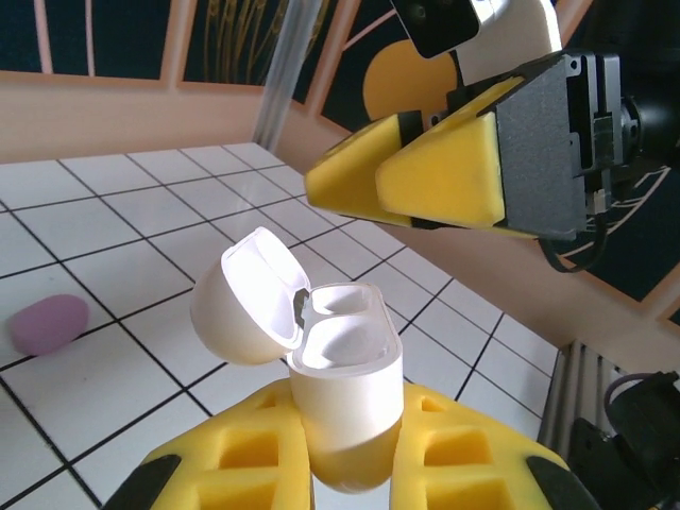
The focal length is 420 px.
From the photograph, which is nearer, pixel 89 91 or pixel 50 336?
pixel 50 336

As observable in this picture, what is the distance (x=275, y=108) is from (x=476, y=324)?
23.21 inches

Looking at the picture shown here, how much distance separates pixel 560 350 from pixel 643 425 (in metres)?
0.367

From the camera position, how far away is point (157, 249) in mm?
506

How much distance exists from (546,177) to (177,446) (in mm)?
128

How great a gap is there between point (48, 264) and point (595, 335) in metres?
0.789

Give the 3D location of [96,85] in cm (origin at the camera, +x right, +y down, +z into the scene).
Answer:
(-33.4, -23.8, 57.5)

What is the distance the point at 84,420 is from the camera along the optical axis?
1.041 feet

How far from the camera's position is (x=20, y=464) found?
0.280m

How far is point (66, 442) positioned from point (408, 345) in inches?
14.62

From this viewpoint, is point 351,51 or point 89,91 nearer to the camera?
point 89,91

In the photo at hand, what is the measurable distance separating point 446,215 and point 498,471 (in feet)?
0.282

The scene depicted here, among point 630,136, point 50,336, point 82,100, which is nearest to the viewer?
point 630,136

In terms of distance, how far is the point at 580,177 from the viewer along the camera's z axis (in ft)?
0.490

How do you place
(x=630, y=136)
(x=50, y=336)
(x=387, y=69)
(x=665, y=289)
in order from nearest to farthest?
(x=630, y=136) → (x=50, y=336) → (x=665, y=289) → (x=387, y=69)

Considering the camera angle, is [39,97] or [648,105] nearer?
[648,105]

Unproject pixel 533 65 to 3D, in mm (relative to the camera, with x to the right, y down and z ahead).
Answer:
(69, -67, 146)

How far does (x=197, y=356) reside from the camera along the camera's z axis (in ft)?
1.322

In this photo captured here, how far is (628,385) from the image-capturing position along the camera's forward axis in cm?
63.1

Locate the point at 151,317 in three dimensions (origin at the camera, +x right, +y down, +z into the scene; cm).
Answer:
(-18.7, 6.0, 42.0)

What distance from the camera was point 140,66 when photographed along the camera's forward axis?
0.612 meters

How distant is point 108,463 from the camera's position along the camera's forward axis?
0.299 meters

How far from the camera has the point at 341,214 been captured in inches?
7.87
